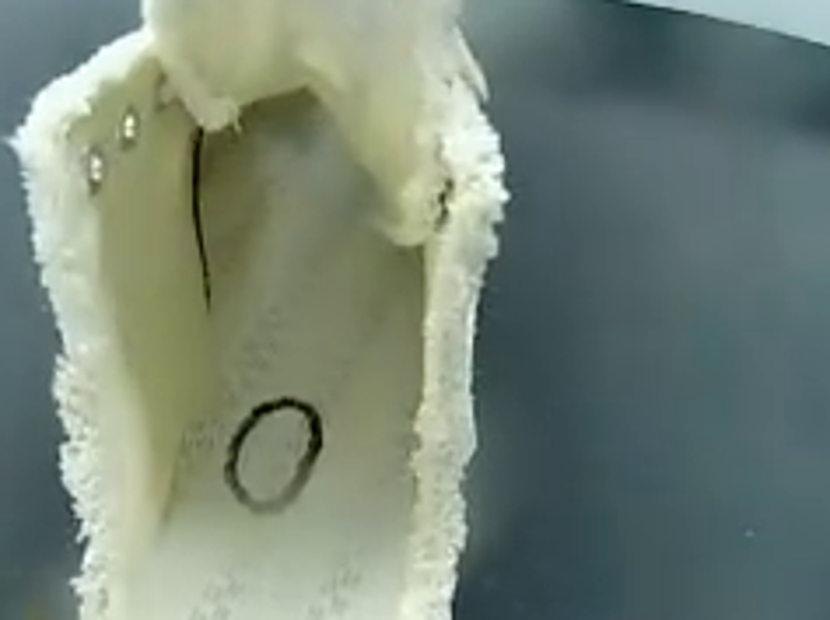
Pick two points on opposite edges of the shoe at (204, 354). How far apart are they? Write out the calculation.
Real size ≈ 7.5 cm
Edges: (55, 376), (474, 317)
Size in the image = √((474 − 55)² + (376 − 317)²) = 423 px
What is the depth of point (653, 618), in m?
0.18
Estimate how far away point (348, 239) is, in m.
0.22
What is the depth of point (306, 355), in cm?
20.3
